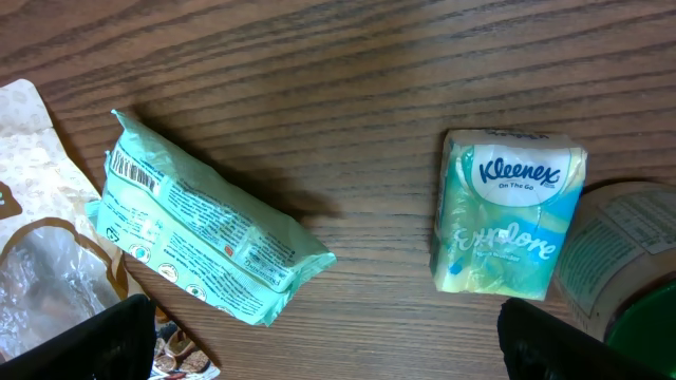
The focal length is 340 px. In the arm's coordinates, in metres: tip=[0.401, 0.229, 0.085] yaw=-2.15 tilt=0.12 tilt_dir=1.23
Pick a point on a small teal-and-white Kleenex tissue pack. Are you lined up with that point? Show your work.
Small teal-and-white Kleenex tissue pack: at (512, 172)
Going straight down, the gripper lands at: (356, 180)
Error right in the image ≈ 0.063 m
Error up in the image ≈ 0.020 m
Image right, in the arm's axes = (cos(yaw), sin(yaw)) = (cos(-2.15), sin(-2.15)) = (-0.547, -0.837)
Image up, in the arm's axes = (-sin(yaw), cos(yaw)) = (0.837, -0.547)
Move = error right × image right + error up × image up = 0.063 × (-0.547, -0.837) + 0.020 × (0.837, -0.547) = (-0.018, -0.064) m
Goal = tip + move = (0.401, 0.229) + (-0.018, -0.064) = (0.383, 0.165) m
Distance to move = √((-0.018)² + (-0.064)²) = 0.066 m
Lined up (within 0.02 m)? 0.066 ≥ 0.02, so no
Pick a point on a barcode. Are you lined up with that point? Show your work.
Barcode: at (123, 165)
Going straight down, the gripper lands at: (356, 180)
Error right in the image ≈ -0.110 m
Error up in the image ≈ 0.012 m
Image right, in the arm's axes = (cos(yaw), sin(yaw)) = (cos(-2.15), sin(-2.15)) = (-0.547, -0.837)
Image up, in the arm's axes = (-sin(yaw), cos(yaw)) = (0.837, -0.547)
Move = error right × image right + error up × image up = -0.110 × (-0.547, -0.837) + 0.012 × (0.837, -0.547) = (0.070, 0.086) m
Goal = tip + move = (0.401, 0.229) + (0.070, 0.086) = (0.471, 0.315) m
Distance to move = √(0.070² + 0.086²) = 0.111 m
Lined up (within 0.02 m)? 0.111 ≥ 0.02, so no
